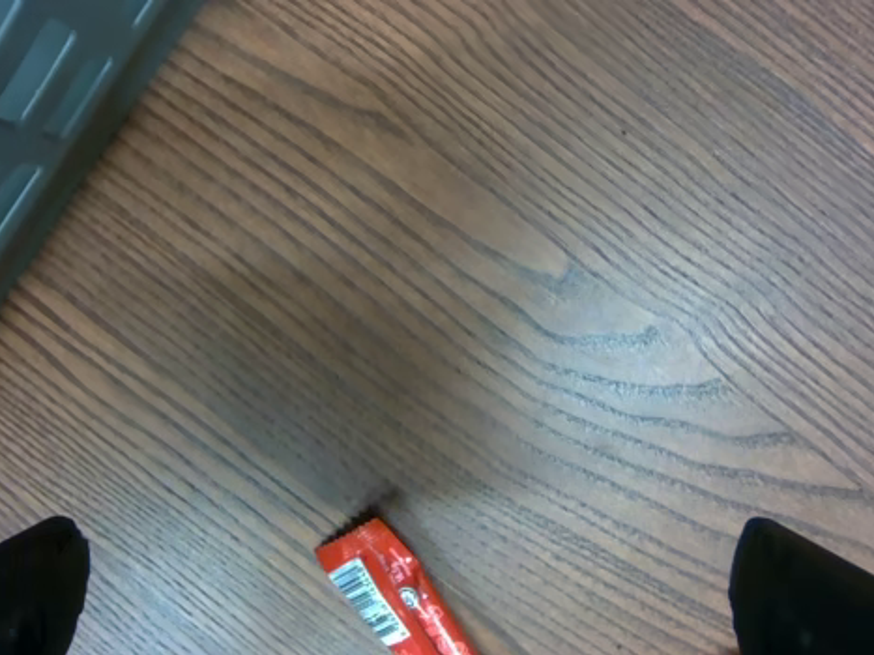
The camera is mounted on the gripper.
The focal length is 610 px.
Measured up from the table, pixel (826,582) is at 14.8 cm.
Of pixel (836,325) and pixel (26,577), pixel (836,325) is lower.
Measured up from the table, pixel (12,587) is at 14.8 cm.
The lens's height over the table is 22.0 cm.
